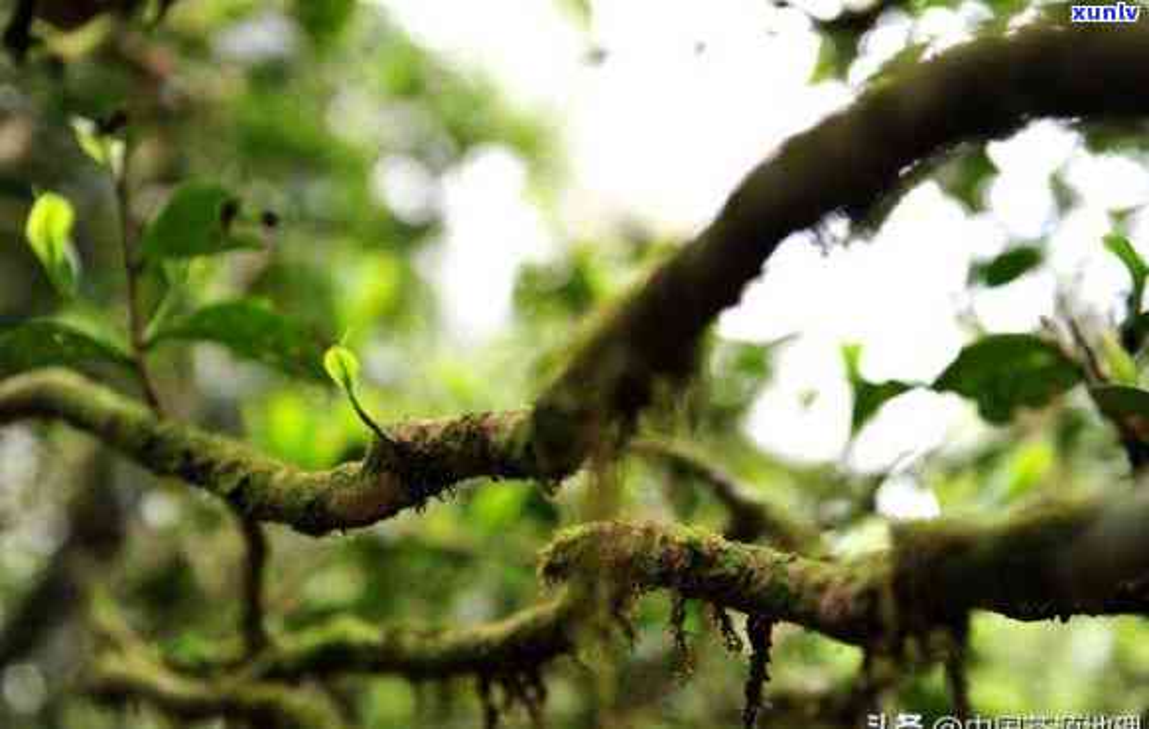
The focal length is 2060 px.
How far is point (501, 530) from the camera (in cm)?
99.1
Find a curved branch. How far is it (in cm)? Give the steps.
Position in the image: (428, 645)
Edge pixels: (251, 668), (574, 629)
Apparent size = √((574 - 251)² + (668 - 629)²) = 325 px
Actual size ≈ 12.5 cm
Distance from the camera = focal length · actual size / apparent size = 2060 · 12.5 / 325 = 79.2 cm
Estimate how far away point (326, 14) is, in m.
1.01
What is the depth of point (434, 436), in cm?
58.1
